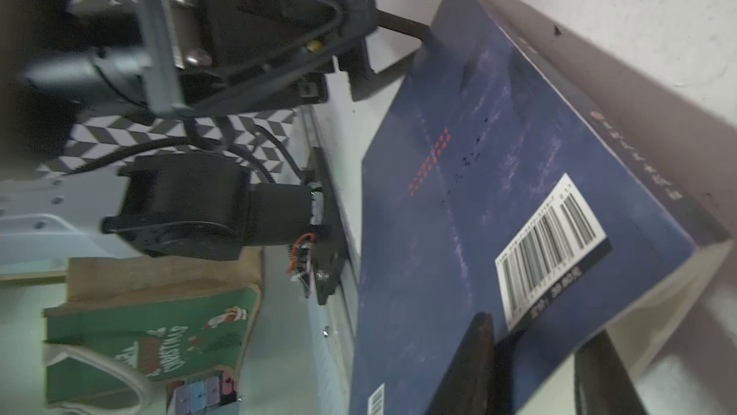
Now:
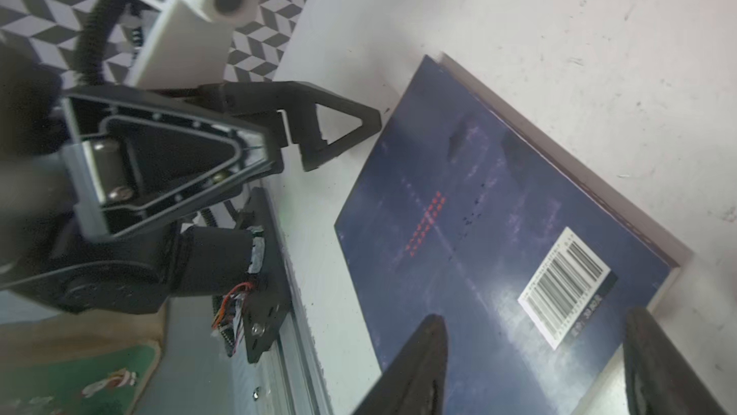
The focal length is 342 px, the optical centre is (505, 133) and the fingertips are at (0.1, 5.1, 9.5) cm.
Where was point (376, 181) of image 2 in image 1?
[399, 117]
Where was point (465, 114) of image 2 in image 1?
[480, 39]
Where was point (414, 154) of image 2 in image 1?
[432, 86]
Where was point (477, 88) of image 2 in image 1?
[503, 4]
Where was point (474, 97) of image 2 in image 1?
[491, 18]
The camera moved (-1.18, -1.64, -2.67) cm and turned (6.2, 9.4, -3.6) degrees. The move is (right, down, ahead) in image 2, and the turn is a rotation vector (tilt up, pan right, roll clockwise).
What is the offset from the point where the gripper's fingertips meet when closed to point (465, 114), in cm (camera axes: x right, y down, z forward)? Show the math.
Match in image 1: (480, 39)
Lens distortion: small, but non-square pixels can throw off triangulation
Depth by eye ~ 20.7 cm
Right of the camera = (x - centre x) * depth / focal length = (465 - 505) * 20.7 / 342 = -2.4 cm
Down from the camera = (y - centre y) * depth / focal length = (114 - 133) * 20.7 / 342 = -1.2 cm
From the fingertips = (right, down, depth) - fingertips = (-2.4, -1.2, 20.7) - (0.1, 5.1, 9.5) = (-2.5, -6.3, 11.2) cm
Between the fingers? no
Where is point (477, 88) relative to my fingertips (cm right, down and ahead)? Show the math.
Match in image 1: (503, 4)
Lens distortion: small, but non-square pixels can throw off triangulation
Depth by eye ~ 22.0 cm
Right of the camera ~ -1.8 cm
Down from the camera ~ -2.7 cm
From the fingertips = (right, down, depth) - fingertips = (-1.8, -2.7, 22.0) - (0.1, 5.1, 9.5) = (-1.9, -7.8, 12.5) cm
Between the fingers? no
